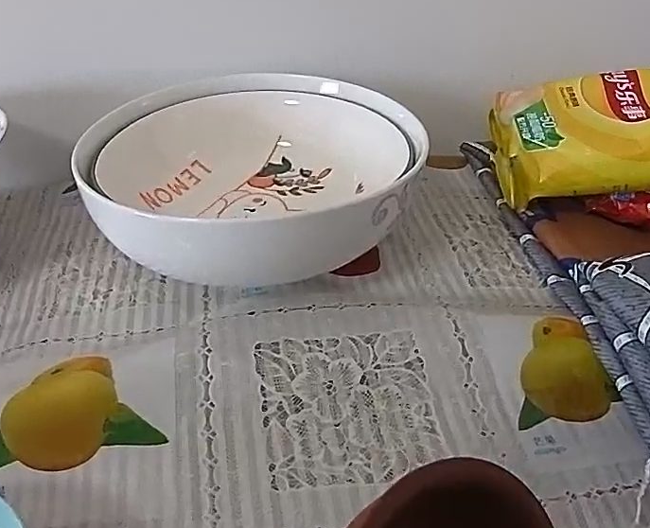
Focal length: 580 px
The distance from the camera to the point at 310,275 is 29.4 cm.
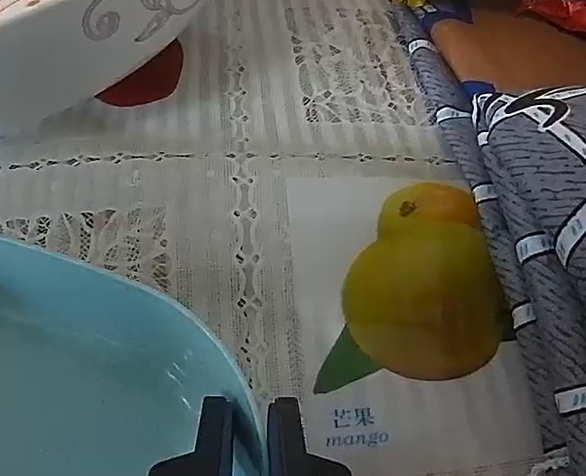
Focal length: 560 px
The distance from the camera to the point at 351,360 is 15.4 cm.
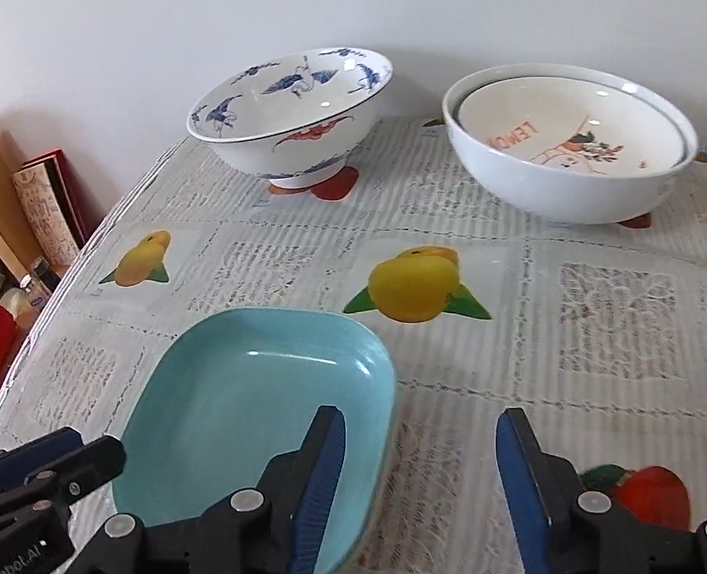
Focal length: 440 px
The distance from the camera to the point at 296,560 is 6.3 cm.
